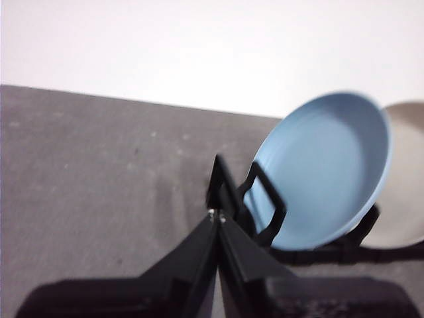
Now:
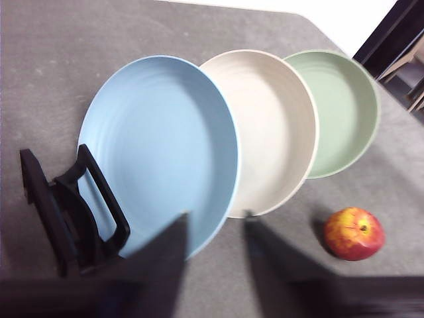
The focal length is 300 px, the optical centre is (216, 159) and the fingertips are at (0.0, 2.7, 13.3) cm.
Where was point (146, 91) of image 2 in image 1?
[308, 127]
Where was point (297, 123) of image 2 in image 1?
out of view
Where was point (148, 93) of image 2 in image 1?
[309, 128]
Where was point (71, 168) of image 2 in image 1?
[242, 184]
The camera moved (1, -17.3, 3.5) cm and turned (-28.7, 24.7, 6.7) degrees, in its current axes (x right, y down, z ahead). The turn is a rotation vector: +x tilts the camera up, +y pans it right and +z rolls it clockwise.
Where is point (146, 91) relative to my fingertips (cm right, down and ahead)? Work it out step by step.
In image 1: (308, 127)
Lens distortion: small
Without the rotation = (308, 127) rotated by (28.7, -24.7, -6.7) degrees = (163, -52)
Shift in y = -52 - 91 = -143 px
Pixels from centre = -52 - 159 = -211 px
Depth = (focal length * move down - pixels from centre * move ahead) / shift = (300 * (-17.3) - (-211) * 3.5) / (-143) = (-5190 - (-738.5)) / (-143) = -4451.5 / (-143) = 31.1 cm
Right of the camera = (x - centre x) * depth / focal length = (146 - 216) * 31.1 / 300 = -7.3 cm
Down from the camera = (y - centre y) * depth / focal length = (91 - 159) * 31.1 / 300 = -7.0 cm
From the fingertips = (right, down, depth) - fingertips = (-7.3, -7.0, 31.1) - (0.0, 2.7, 13.3) = (-7.3, -9.7, 17.8) cm
Would the fingertips close on that exact spot? no
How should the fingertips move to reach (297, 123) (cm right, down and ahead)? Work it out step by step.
In image 1: out of view, so can't triangulate
Depth: about 33.8 cm
Right of the camera = (x - centre x) * depth / focal length = (297 - 216) * 33.8 / 300 = 9.1 cm
Down from the camera = (y - centre y) * depth / focal length = (123 - 159) * 33.8 / 300 = -4.1 cm
From the fingertips = (right, down, depth) - fingertips = (9.1, -4.1, 33.8) - (0.0, 2.7, 13.3) = (9.1, -6.8, 20.5) cm
Would the fingertips close on that exact spot? no
